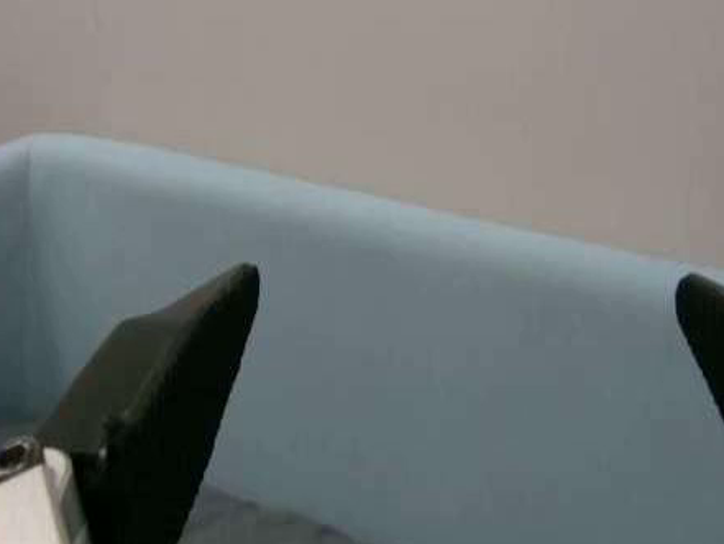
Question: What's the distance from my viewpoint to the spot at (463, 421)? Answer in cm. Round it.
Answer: 70

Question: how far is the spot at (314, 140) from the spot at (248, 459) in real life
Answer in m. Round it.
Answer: 0.38

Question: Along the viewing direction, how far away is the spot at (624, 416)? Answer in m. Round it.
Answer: 0.61

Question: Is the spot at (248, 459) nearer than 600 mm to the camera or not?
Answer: No.

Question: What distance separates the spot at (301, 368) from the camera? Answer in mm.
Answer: 785

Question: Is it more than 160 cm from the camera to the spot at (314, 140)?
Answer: No.

